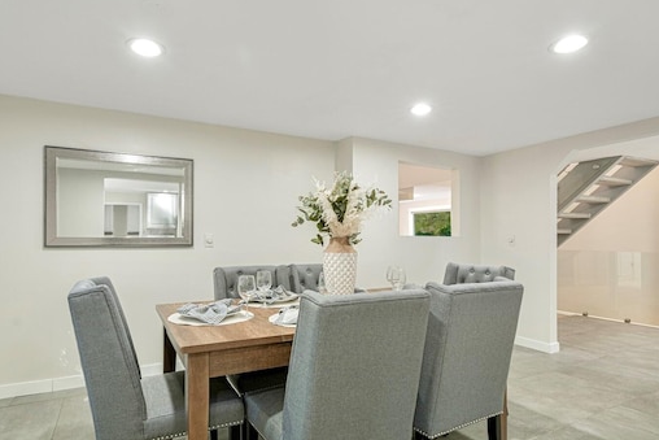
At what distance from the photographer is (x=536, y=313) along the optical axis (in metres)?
4.26

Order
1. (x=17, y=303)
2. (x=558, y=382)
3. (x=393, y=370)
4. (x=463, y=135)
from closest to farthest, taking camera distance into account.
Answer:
(x=393, y=370) → (x=17, y=303) → (x=558, y=382) → (x=463, y=135)

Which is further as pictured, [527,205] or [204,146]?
[527,205]

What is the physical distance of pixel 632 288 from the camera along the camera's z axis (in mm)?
5930

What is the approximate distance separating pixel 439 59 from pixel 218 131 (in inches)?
81.2

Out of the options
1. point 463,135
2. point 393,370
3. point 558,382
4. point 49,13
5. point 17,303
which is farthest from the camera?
point 463,135

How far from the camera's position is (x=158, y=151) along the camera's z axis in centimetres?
328

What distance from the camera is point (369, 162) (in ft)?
13.4

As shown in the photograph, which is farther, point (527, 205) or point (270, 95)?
point (527, 205)

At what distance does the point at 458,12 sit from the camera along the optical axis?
1.86 meters

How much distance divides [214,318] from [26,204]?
207 cm

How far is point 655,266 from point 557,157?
3.13 m

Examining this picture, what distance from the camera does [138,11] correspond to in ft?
5.87

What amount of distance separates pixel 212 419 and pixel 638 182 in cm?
692

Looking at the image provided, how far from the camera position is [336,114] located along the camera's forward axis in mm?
3315

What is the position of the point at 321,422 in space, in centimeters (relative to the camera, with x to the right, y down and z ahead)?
(-3, 68, 128)

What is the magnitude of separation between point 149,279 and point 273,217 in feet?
4.11

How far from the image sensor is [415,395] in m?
1.47

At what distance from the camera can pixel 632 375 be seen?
3.41 m

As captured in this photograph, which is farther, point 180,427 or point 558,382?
point 558,382

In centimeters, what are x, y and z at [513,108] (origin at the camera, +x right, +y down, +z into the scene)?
(144, -87, 321)

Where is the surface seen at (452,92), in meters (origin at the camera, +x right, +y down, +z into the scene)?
(0.86, -0.89, 2.86)

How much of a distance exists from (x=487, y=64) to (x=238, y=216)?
2326 mm
